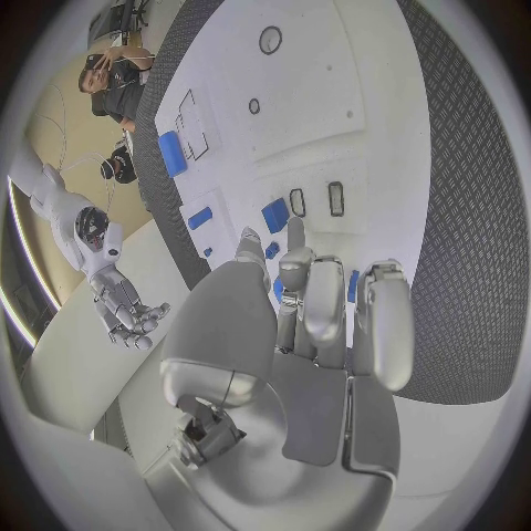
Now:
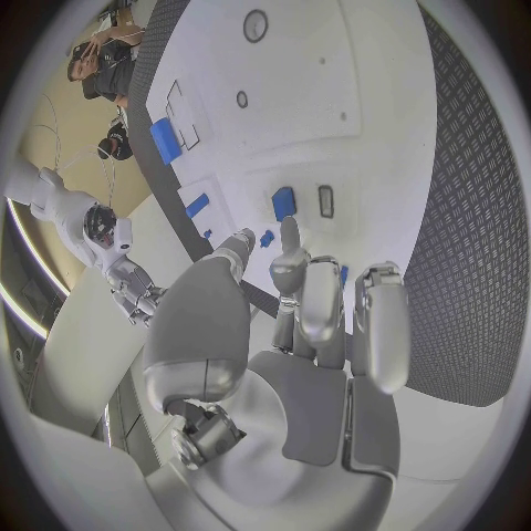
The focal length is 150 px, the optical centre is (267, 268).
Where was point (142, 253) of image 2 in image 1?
[136, 277]
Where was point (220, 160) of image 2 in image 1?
[227, 170]
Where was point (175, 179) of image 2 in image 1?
[177, 196]
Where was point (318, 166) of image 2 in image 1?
[325, 165]
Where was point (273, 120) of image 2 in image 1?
[284, 123]
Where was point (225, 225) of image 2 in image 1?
[227, 239]
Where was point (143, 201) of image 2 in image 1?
[140, 228]
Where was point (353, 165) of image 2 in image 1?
[359, 161]
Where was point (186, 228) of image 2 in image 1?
[184, 249]
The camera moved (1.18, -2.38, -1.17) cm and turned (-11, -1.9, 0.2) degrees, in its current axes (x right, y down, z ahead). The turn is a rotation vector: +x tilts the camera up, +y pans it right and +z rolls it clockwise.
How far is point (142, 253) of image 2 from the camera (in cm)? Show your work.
In image 1: (136, 277)
Lens distortion: too large to triangulate
Estimated depth ≈ 104.8 cm
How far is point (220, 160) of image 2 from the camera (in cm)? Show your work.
In image 1: (227, 170)
Lens distortion: too large to triangulate
Estimated depth ≈ 16.3 cm
